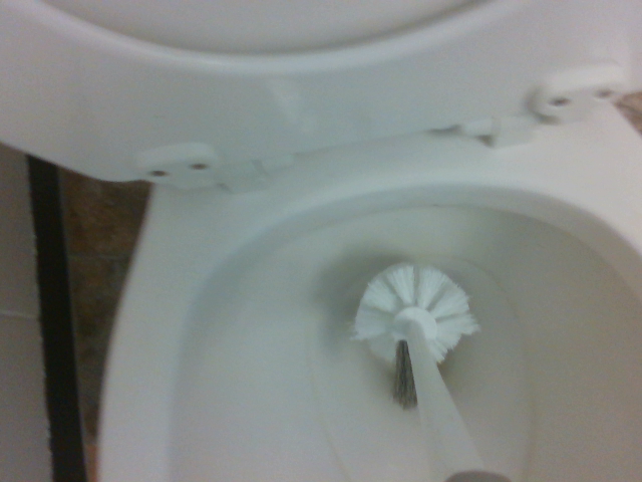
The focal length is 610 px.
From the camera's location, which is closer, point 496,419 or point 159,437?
point 159,437

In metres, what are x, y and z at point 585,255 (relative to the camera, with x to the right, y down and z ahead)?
(0.155, 0.012, 0.361)

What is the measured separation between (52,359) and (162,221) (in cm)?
41.5

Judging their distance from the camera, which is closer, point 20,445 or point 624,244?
point 624,244

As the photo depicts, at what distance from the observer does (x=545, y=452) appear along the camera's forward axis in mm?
418

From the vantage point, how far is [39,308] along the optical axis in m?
0.66

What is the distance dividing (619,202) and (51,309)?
57.4 centimetres

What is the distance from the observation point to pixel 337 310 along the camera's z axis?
445 millimetres

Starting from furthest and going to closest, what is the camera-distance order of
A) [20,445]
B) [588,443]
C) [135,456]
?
1. [20,445]
2. [588,443]
3. [135,456]

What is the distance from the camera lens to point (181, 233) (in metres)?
0.32

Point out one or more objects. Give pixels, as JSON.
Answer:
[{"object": "white toilet brush", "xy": [407, 315]}]

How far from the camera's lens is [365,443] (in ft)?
1.45

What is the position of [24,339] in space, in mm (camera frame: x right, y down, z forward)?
(-306, 108, 633)

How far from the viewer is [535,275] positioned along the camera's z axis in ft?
1.37

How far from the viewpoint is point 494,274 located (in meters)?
0.46

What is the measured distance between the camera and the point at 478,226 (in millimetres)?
419

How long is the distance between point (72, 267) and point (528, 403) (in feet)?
1.66

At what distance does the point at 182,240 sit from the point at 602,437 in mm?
281
